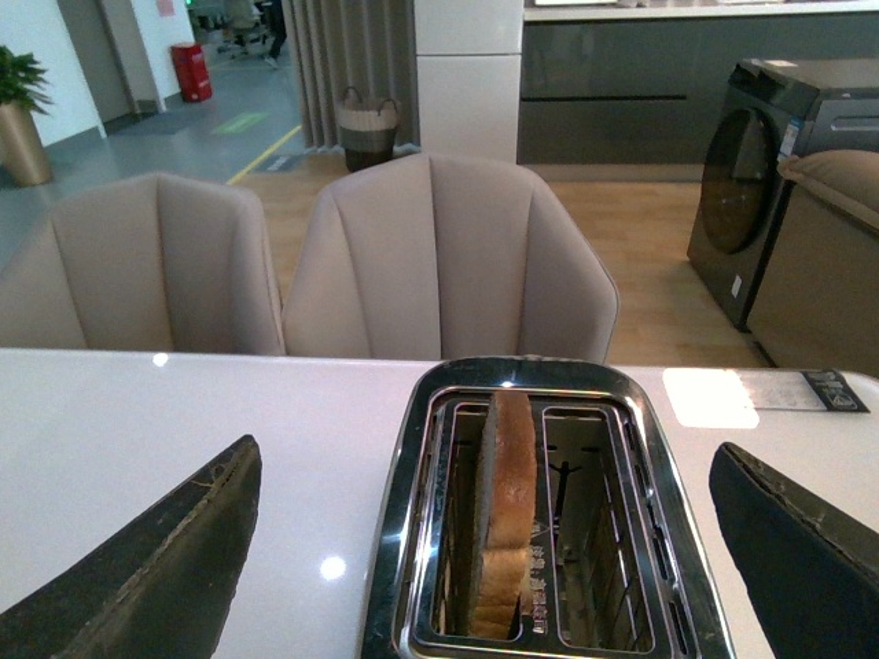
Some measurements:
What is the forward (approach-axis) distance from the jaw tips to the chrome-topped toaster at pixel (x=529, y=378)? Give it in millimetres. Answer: 217
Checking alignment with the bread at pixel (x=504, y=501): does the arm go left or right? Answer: right
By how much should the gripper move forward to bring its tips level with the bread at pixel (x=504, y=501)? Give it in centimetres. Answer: 8.5
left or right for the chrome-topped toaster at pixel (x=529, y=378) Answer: right
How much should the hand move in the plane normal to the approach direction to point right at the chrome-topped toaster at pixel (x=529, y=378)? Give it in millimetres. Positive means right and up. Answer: [50, -132]
